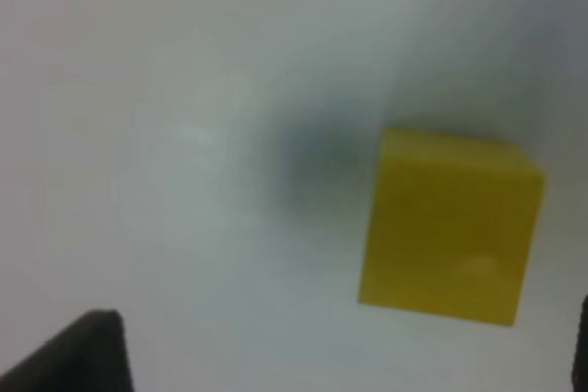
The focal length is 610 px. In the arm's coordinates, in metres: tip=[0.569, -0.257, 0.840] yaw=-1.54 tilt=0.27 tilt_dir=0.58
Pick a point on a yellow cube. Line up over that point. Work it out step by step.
Yellow cube: pixel (449, 228)
Where the gripper would land: (357, 246)
Offset right in the image ≈ 0.023 m
Offset up in the image ≈ 0.014 m
Image right, in the arm's axes = (cos(yaw), sin(yaw)) = (cos(-1.54), sin(-1.54)) = (0.031, -1.000)
Image up, in the arm's axes = (-sin(yaw), cos(yaw)) = (1.000, 0.031)
Move = offset right × image right + offset up × image up = 0.023 × (0.031, -1.000) + 0.014 × (1.000, 0.031) = (0.015, -0.023) m
Target = tip + move = (0.569, -0.257) + (0.015, -0.023) = (0.584, -0.280) m
Length of the move = √(0.015² + (-0.023)²) = 0.027 m
Lined up before moving (within 0.02 m)? 0.027 ≥ 0.02, so no
